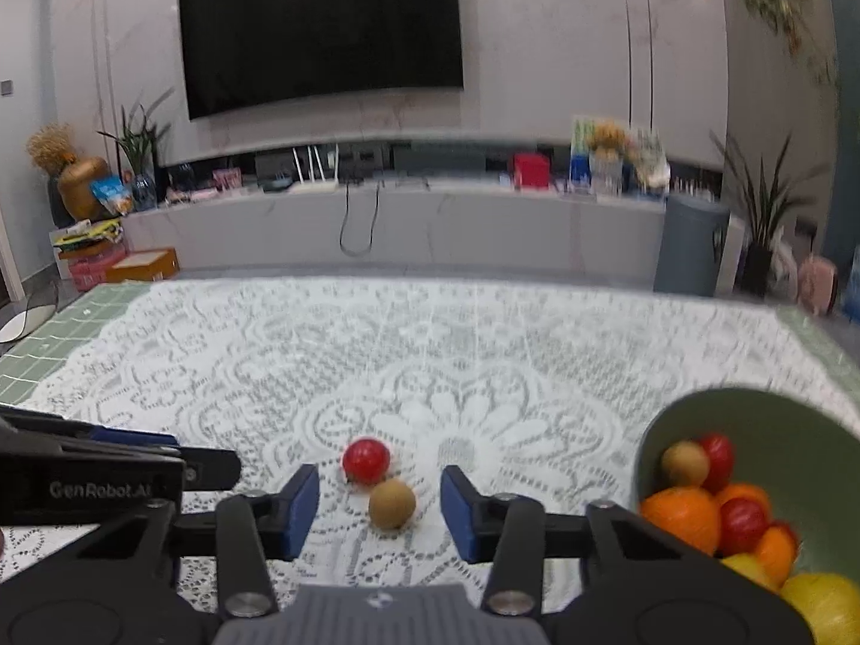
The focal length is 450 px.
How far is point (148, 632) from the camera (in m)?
0.04
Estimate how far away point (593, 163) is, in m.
1.51
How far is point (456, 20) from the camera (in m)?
1.31
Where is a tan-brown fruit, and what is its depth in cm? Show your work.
Position in the image: (392, 502)
Endpoints: (372, 522), (408, 486)
Apparent size = sqrt((408 - 372)^2 + (522 - 486)^2) = 51 px
Physical size: about 2.9 cm
Depth = focal length * physical size / apparent size = 450 * 2.9 / 51 = 25.6 cm
